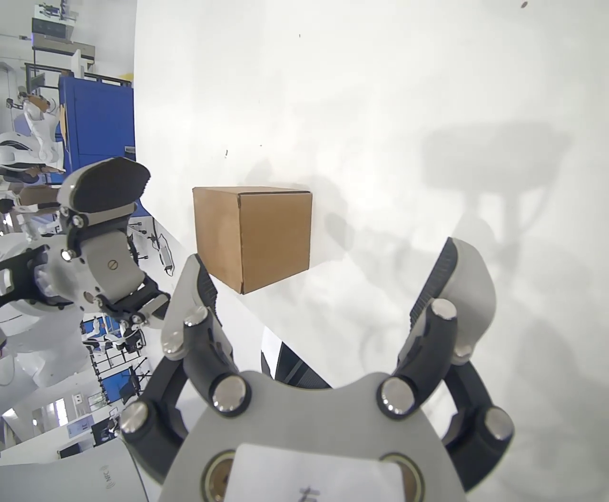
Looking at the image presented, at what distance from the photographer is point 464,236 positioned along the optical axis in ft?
0.488

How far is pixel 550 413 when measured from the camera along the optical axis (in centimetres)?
13.1

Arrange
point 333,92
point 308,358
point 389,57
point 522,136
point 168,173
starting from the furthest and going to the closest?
point 168,173 → point 308,358 → point 333,92 → point 389,57 → point 522,136

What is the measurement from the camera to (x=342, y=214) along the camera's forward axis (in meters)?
0.204

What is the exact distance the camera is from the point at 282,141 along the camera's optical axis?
235 millimetres

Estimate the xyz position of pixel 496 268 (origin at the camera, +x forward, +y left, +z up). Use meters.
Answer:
(0.140, -0.110, -0.017)

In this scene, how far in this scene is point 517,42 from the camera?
11.5 centimetres

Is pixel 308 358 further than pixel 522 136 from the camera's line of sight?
Yes

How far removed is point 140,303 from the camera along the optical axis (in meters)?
0.189

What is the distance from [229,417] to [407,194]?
16.3cm

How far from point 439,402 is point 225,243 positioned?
213 millimetres

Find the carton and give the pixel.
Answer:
(252,236)

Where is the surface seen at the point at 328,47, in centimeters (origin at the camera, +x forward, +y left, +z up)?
(18.7, -0.9, 16.5)

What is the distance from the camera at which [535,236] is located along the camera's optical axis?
0.126 m

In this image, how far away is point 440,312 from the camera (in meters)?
0.076

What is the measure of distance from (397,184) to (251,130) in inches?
7.46

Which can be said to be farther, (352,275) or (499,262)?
(352,275)

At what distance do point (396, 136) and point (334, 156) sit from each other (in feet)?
0.179
